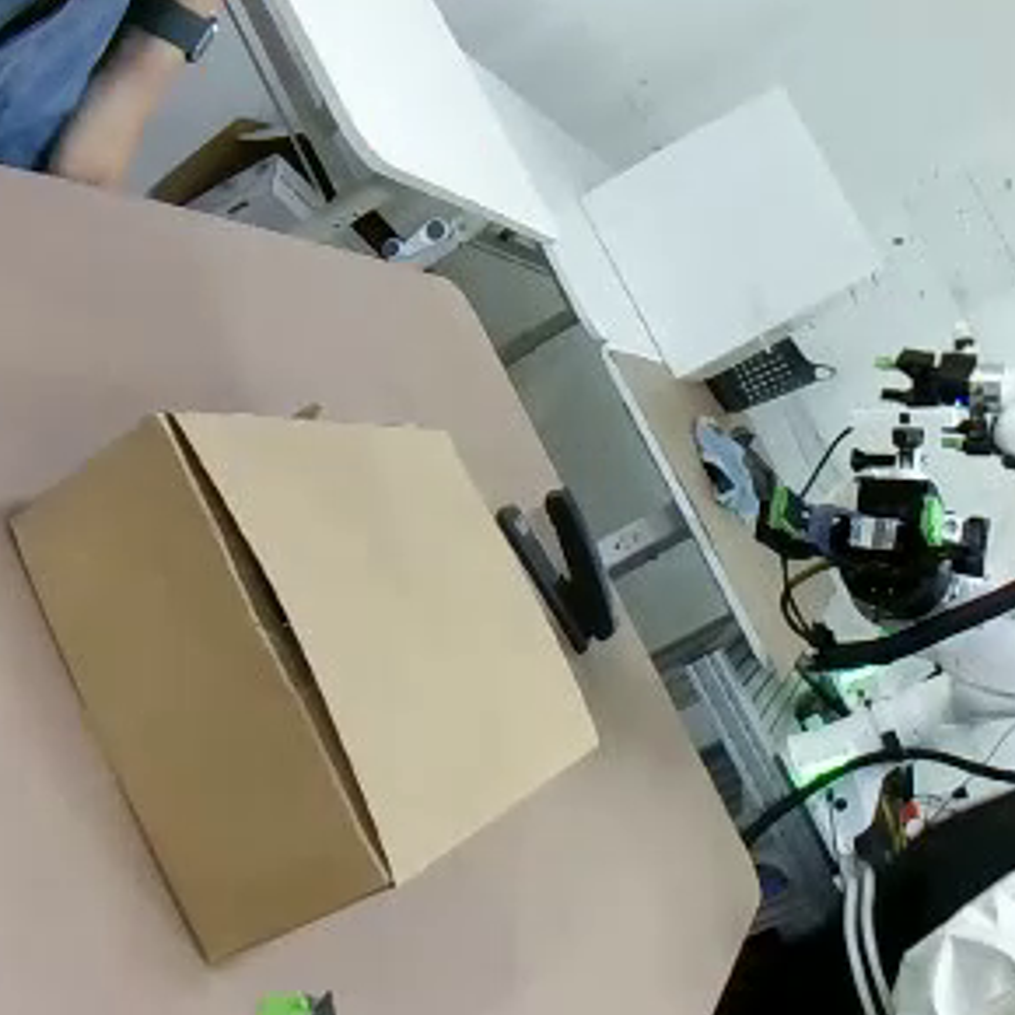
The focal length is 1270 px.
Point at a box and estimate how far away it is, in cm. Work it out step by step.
Pixel: (316, 659)
Edge pixels: (194, 413), (418, 876)
Span in the image = √((418 − 194)² + (876 − 413)²) = 514 px
Real span ≈ 18.4 cm
Distance from the camera = focal length × real span / span in the image = 1270 × 18.4 / 514 = 45.5 cm
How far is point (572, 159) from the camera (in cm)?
248.0
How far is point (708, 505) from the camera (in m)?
2.034
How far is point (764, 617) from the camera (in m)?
2.011
